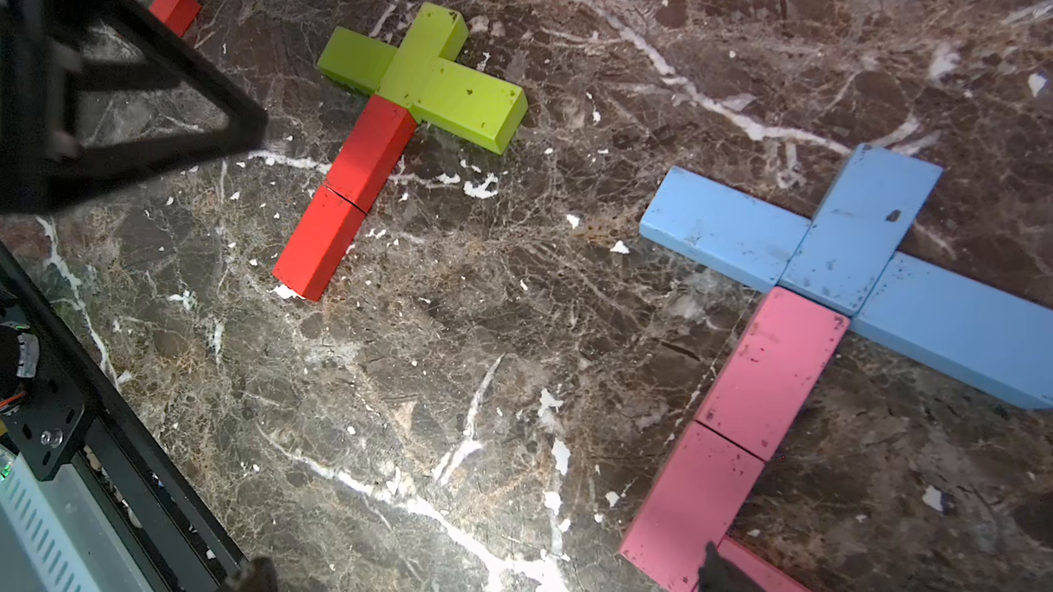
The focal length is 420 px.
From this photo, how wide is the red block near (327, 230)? ~1.3 inches
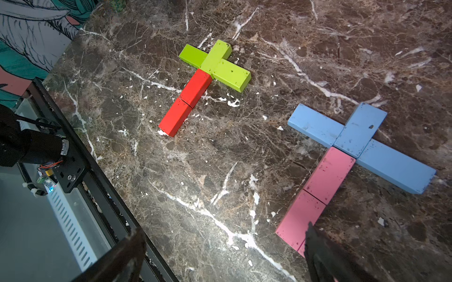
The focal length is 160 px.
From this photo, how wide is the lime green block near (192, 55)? ~1.2 inches
